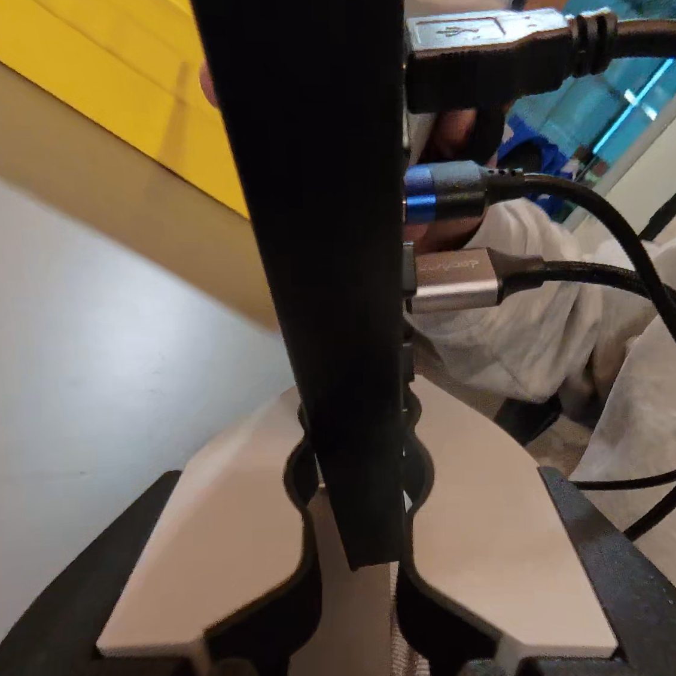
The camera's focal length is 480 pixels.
**Question:** Which sits closer to the camera, the spot at (486,663) or the spot at (586,256), in this frame?
**Answer:** spot at (486,663)

**Question:** From the spot at (486,663), how far is the spot at (294,337) (inches)? Just the number.
**Answer:** 2.3

**Question:** How far does the spot at (586,256) sit from the spot at (240,249) (inches)? Just the number.
**Answer:** 11.0

